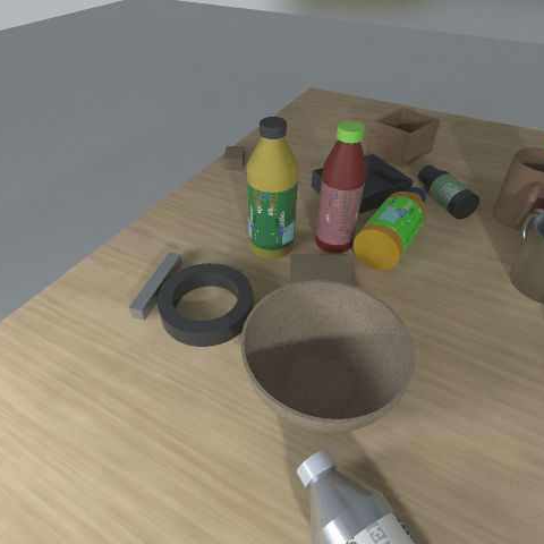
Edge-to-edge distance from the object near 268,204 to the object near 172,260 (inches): 3.7
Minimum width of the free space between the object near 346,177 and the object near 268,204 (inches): 1.2
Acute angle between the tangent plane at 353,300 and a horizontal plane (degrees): 78
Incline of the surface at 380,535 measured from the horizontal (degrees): 8
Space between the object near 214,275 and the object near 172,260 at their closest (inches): 0.3
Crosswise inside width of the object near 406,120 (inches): 2.7
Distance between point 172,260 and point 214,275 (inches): 2.5
